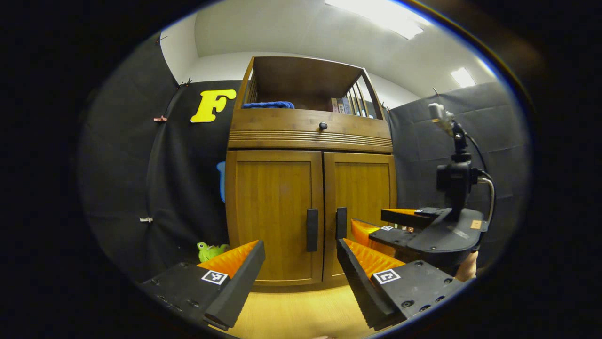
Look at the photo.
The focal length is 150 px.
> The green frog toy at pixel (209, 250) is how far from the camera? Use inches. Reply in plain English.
Depth: 17.2 inches.
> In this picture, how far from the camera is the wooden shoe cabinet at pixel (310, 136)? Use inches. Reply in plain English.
Approximately 17.4 inches.
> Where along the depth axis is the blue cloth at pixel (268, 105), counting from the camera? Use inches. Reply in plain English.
Its depth is about 19.3 inches.
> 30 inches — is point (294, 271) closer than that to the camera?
yes
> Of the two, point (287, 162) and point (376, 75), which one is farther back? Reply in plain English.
My answer is point (376, 75).
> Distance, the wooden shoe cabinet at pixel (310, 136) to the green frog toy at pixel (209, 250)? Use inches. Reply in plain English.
approx 24.0 inches
